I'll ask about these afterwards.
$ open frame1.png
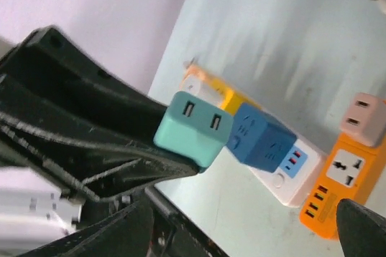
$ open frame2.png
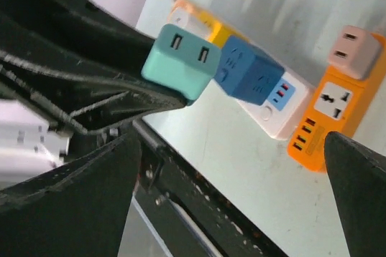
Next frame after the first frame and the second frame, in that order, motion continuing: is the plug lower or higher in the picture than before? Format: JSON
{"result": "higher"}
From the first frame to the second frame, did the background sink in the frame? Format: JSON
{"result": "no"}
